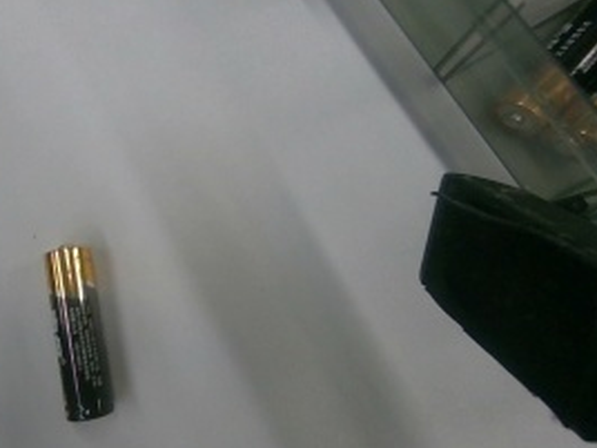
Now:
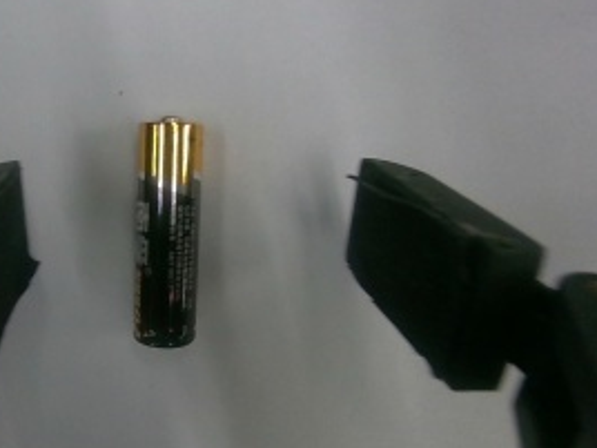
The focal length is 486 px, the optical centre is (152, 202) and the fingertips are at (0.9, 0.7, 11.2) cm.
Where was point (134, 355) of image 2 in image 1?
[69, 435]
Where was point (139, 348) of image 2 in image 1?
[69, 428]
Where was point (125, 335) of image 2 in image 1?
[57, 421]
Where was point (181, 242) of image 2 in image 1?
[82, 334]
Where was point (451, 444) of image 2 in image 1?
out of view
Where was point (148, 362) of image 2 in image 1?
[81, 437]
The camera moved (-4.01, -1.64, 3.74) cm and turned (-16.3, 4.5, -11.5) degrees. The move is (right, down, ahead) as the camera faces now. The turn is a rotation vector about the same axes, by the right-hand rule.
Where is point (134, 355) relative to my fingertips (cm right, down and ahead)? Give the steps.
Same point in image 1: (69, 435)
Lens distortion: small
Corrected for the turn = (69, 435) rotated by (16.3, -4.5, 11.5) degrees = (9, 262)
Disparity in x = 9 − 134 = -125 px
Pixels from centre = 9 − 152 = -143 px
Depth = (focal length × move right − pixels from centre × move ahead) ÷ disparity = (486 × (-4.01) − (-143) × 3.74) ÷ (-125) = (-1948.86 − (-534.82)) ÷ (-125) = -1414.04 ÷ (-125) = 11.3 cm
Right of the camera = (x − centre x) × depth ÷ focal length = (134 − 152) × 11.3 ÷ 486 = -0.4 cm
Down from the camera = (y − centre y) × depth ÷ focal length = (355 − 202) × 11.3 ÷ 486 = 3.6 cm
From the fingertips = (right, down, depth) − fingertips = (-0.4, 3.6, 11.3) − (0.9, 0.7, 11.2) = (-1.3, 2.9, 0.1) cm
Would closing now pinch that exact spot? no
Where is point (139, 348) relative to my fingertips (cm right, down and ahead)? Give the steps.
Same point in image 1: (69, 428)
Lens distortion: small
Corrected for the turn = (69, 428) rotated by (16.3, -4.5, 11.5) degrees = (10, 256)
Disparity in x = 10 − 139 = -129 px
Pixels from centre = 10 − 152 = -142 px
Depth = (focal length × move right − pixels from centre × move ahead) ÷ disparity = (486 × (-4.01) − (-142) × 3.74) ÷ (-129) = (-1948.86 − (-531.08)) ÷ (-129) = -1417.78 ÷ (-129) = 11.0 cm
Right of the camera = (x − centre x) × depth ÷ focal length = (139 − 152) × 11.0 ÷ 486 = -0.3 cm
Down from the camera = (y − centre y) × depth ÷ focal length = (348 − 202) × 11.0 ÷ 486 = 3.3 cm
From the fingertips = (right, down, depth) − fingertips = (-0.3, 3.3, 11.0) − (0.9, 0.7, 11.2) = (-1.2, 2.6, -0.2) cm
Would closing now pinch that exact spot? no
